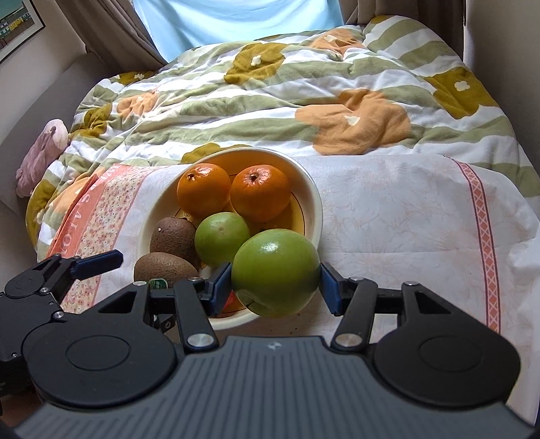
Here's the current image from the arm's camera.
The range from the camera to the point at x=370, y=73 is 60.6cm.
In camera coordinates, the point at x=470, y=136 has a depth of 41.9cm.
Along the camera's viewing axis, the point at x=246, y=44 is 88.4cm out.
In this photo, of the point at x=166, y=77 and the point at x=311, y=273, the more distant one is the point at x=166, y=77.
